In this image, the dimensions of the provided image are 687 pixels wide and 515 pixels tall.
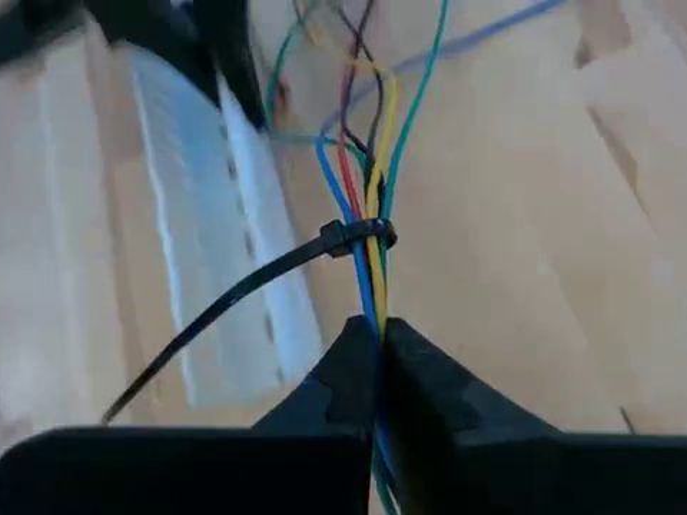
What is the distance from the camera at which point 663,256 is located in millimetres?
205

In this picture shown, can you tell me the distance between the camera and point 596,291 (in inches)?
8.23

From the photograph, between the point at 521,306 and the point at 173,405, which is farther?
the point at 173,405

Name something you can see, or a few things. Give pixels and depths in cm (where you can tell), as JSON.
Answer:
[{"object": "ziptie", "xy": [352, 238]}, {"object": "white slotted strip", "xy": [216, 215], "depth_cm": 27.4}, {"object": "cables", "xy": [372, 186]}]

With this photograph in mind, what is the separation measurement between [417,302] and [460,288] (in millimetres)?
22

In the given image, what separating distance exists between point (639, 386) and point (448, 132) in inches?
5.82

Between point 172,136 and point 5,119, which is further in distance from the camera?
point 5,119

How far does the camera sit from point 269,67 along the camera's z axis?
0.949 ft

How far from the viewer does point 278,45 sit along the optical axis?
29.1cm

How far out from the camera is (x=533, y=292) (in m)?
0.216

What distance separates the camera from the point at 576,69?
234 millimetres

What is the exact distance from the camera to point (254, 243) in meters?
0.258

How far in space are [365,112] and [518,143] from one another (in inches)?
3.30

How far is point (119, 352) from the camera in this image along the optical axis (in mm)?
273

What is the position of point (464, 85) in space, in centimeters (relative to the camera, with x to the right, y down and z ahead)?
(6.4, -9.2, 24.8)

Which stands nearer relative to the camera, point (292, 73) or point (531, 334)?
point (531, 334)

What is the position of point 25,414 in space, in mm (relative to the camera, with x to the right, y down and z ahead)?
(-200, 99, 283)

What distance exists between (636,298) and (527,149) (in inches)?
3.37
